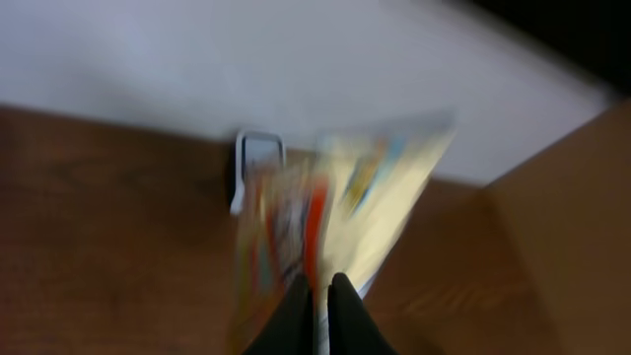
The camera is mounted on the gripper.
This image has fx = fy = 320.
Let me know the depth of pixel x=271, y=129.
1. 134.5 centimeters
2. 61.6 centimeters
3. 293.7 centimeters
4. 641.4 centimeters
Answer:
2
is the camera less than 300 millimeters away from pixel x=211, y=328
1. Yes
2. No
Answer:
2
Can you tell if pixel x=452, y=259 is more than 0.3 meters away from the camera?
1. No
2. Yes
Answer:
2
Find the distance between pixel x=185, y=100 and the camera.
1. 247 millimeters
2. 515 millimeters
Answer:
2
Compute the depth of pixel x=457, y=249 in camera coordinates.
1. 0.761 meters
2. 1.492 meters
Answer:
1
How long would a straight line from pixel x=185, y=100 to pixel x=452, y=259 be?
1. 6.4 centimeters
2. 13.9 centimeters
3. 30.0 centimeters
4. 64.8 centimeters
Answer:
4
